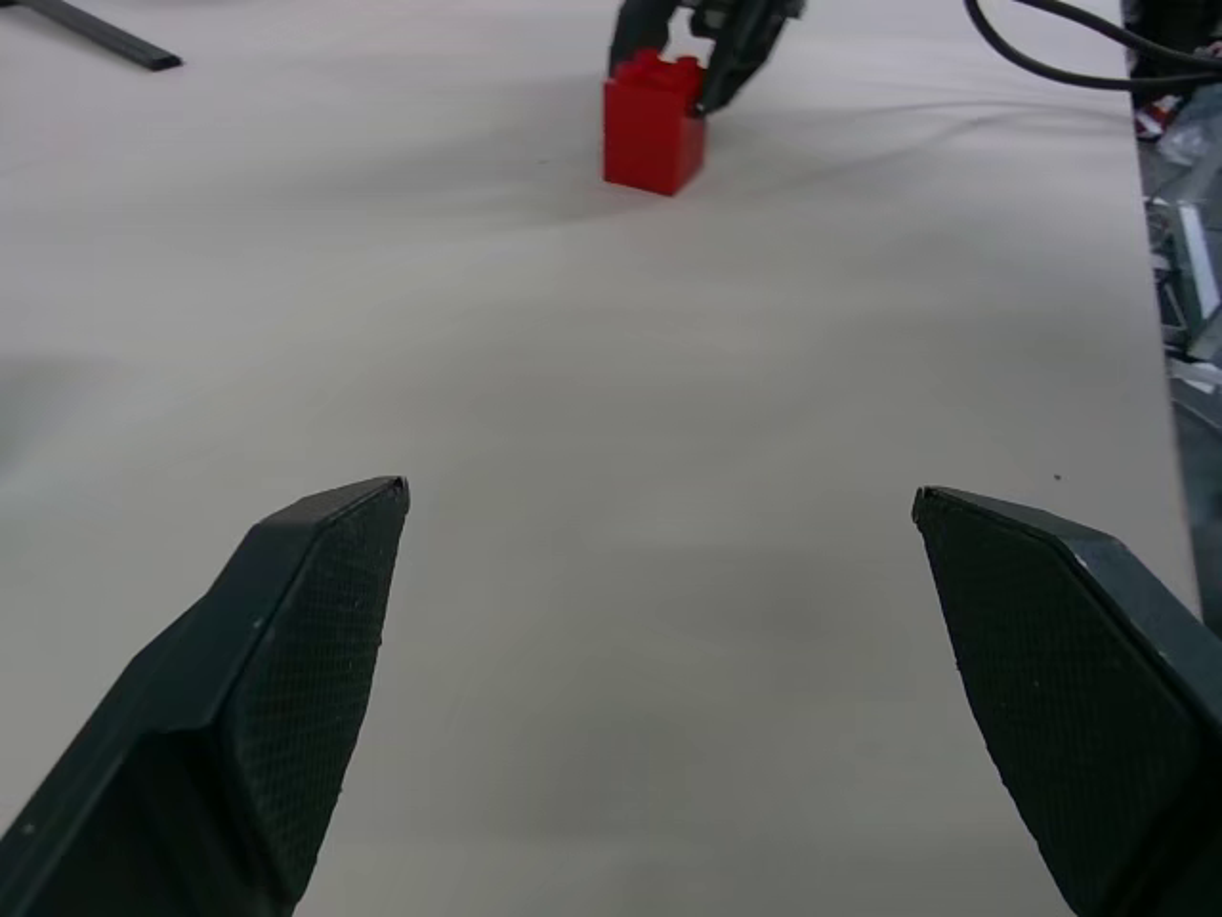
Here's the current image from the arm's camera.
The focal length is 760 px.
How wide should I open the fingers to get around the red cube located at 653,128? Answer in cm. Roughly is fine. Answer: 4 cm
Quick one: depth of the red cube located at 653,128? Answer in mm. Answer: 276 mm
